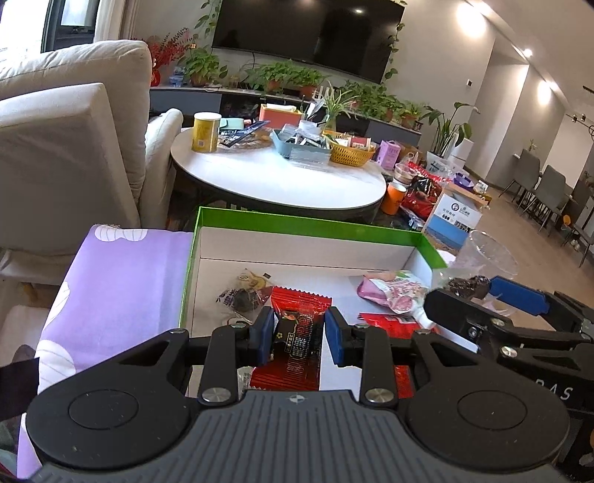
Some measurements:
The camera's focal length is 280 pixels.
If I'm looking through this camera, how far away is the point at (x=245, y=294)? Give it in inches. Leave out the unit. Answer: 10.3
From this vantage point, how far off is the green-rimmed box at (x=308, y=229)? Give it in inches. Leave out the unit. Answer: 11.9
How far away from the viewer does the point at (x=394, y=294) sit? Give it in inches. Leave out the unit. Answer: 11.0
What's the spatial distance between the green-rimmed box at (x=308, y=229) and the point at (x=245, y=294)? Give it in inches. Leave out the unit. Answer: 3.9
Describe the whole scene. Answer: In the foreground, a black gripper with blue-tipped fingers is at a red packet in an open white box with a green rim, which holds a few other wrapped items. Behind it are a pale sofa and a white oval-looking table crowded with containers and other items. Farther back, a large screen hangs on the wall above a row of green plants, and there are chairs off to the right.
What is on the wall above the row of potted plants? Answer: A large dark television screen is on the wall above the plants.
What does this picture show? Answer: A black gripper is reaching into an open box of wrapped packets in a living room.
